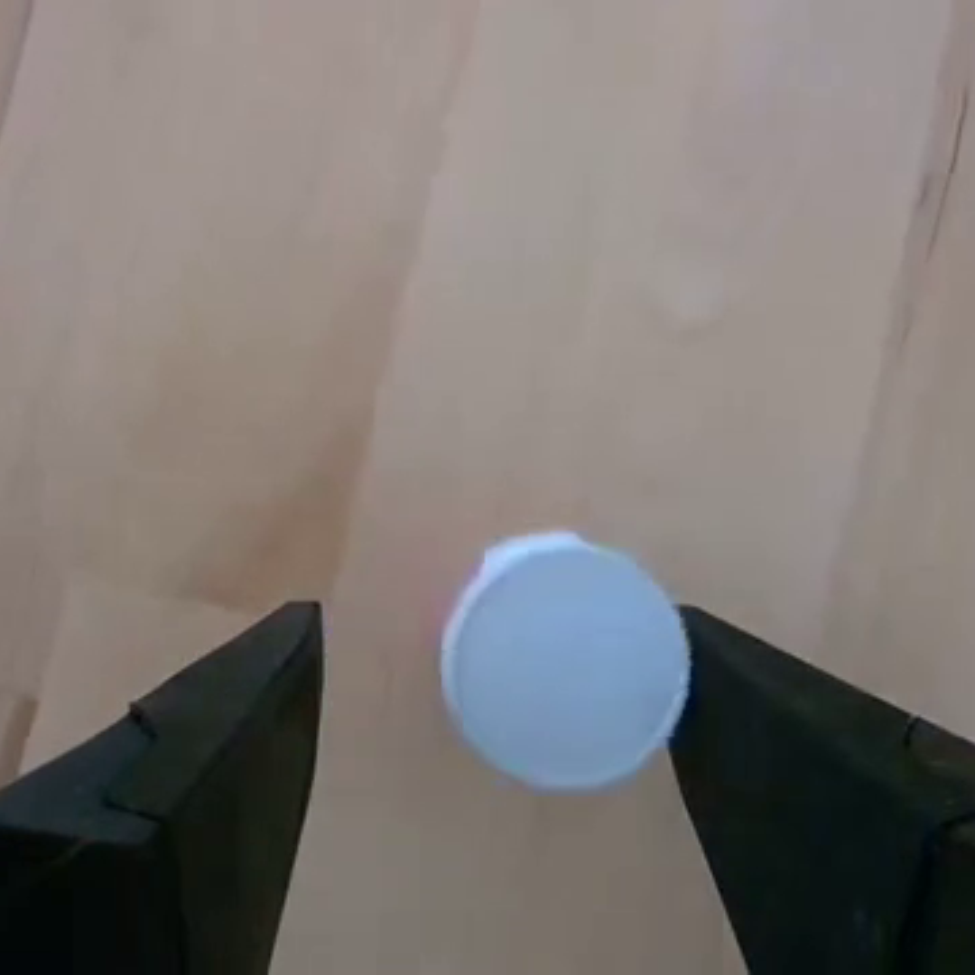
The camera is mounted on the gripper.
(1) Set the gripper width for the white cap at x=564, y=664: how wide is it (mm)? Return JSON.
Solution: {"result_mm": 25}
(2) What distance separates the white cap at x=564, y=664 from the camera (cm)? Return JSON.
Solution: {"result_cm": 8.8}
